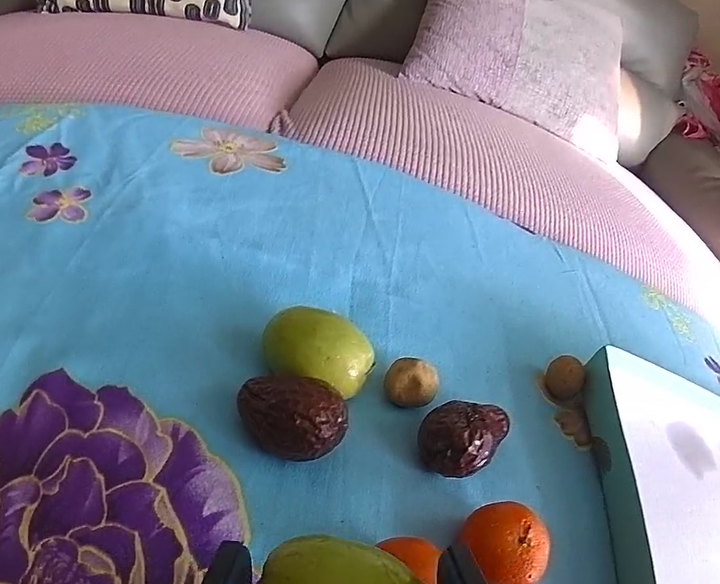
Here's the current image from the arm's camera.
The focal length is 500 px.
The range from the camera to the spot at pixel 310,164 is 382 millimeters.
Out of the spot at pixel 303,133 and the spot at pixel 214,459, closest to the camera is the spot at pixel 214,459.
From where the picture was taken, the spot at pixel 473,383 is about 257 millimeters away.
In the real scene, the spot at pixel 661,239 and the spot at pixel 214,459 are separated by 638 millimeters, point to point.
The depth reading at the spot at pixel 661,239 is 587 millimeters.
